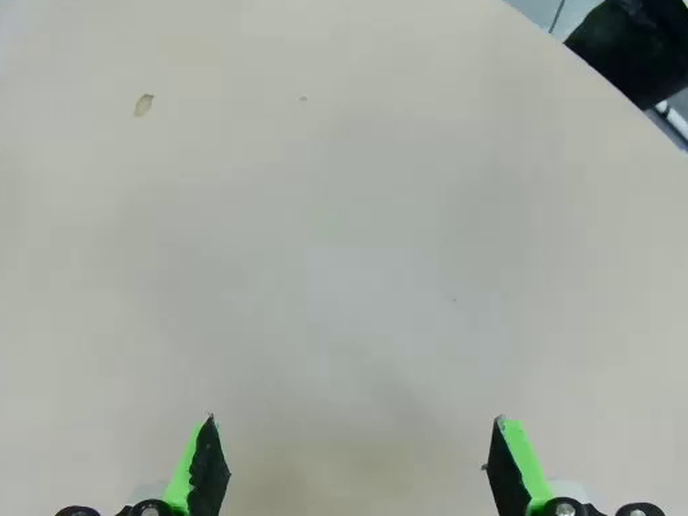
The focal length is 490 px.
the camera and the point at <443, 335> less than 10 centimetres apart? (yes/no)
No.
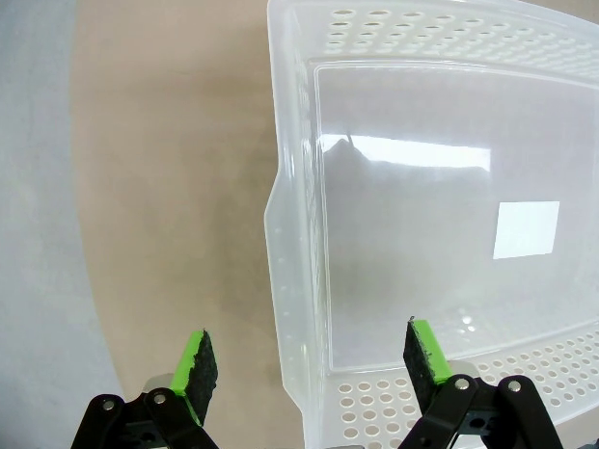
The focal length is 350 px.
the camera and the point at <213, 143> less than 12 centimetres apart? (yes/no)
No.
